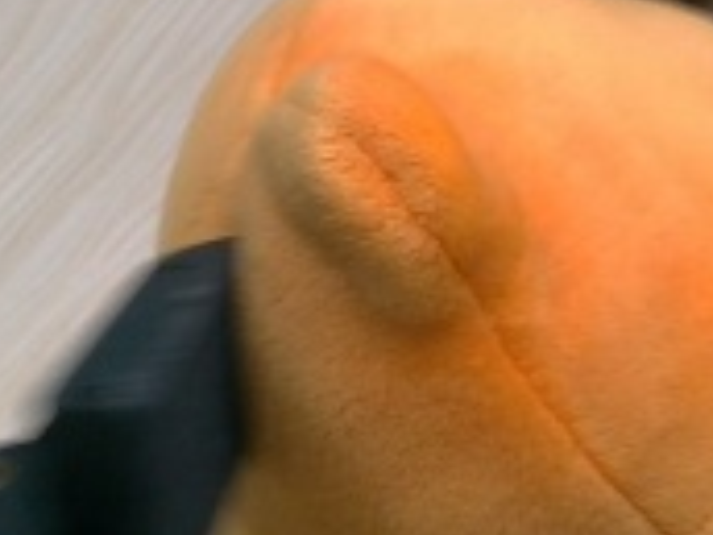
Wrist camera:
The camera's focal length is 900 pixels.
the spot at (321,279) z distance from camera: 0.084 m
the spot at (230,499) z distance from camera: 0.091 m
the spot at (2,80) z distance from camera: 0.315 m
the spot at (371,180) z distance from camera: 0.080 m
the spot at (138,147) z distance from camera: 0.283 m
the spot at (213,18) z distance from camera: 0.336 m
the spot at (246,350) distance from viewpoint: 0.090 m
line length the spot at (371,180) to the spot at (2,80): 0.271 m
